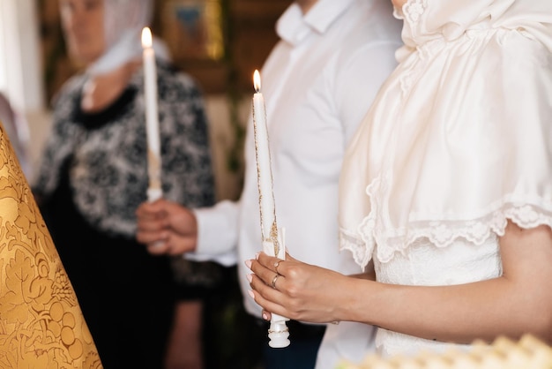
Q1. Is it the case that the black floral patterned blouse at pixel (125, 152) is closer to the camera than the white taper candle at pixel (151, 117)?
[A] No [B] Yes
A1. A

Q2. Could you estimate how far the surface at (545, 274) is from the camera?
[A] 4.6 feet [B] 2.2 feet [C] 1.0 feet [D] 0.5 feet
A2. A

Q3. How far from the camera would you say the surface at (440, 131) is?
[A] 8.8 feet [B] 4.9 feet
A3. B

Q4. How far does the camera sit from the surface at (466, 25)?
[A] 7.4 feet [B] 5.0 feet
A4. B

